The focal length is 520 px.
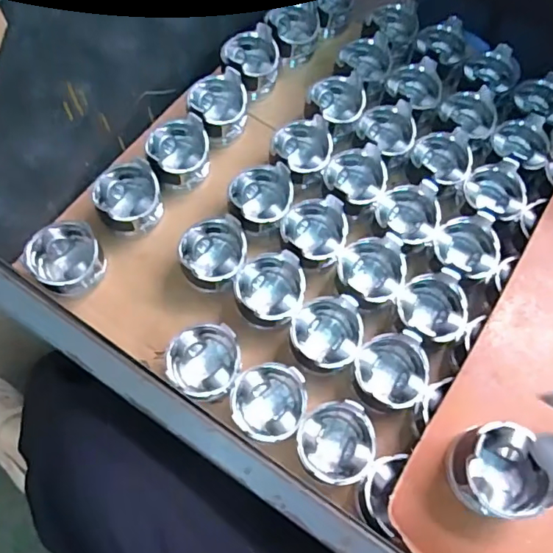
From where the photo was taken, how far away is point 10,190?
0.604m

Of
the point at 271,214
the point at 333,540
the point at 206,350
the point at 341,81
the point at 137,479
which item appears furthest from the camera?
the point at 341,81

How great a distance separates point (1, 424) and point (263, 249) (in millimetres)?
449

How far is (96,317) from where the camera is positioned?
26.12 inches

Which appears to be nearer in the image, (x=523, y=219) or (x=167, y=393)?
(x=167, y=393)

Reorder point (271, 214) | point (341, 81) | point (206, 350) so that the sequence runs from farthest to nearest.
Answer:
point (341, 81), point (271, 214), point (206, 350)

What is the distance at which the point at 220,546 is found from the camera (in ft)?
1.113

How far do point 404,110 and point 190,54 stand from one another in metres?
0.334

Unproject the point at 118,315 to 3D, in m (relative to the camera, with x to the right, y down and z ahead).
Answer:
(-0.206, 0.050, 0.671)

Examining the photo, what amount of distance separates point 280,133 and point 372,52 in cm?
21.6

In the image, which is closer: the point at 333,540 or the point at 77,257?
the point at 333,540

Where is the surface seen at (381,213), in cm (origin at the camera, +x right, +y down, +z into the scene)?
(14.1, -8.4, 69.2)

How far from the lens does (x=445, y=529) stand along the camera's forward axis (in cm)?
52.6

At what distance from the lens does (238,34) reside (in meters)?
0.781

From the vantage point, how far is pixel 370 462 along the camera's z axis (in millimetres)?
568

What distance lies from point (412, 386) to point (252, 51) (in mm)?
553

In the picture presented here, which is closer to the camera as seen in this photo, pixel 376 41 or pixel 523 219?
pixel 523 219

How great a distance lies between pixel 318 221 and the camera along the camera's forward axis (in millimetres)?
700

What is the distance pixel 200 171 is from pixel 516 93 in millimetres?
497

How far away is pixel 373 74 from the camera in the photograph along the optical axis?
0.793m

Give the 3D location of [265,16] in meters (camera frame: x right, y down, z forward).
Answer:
(-0.018, -0.405, 0.802)

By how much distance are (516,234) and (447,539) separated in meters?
0.402

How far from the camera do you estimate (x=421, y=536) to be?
1.711ft
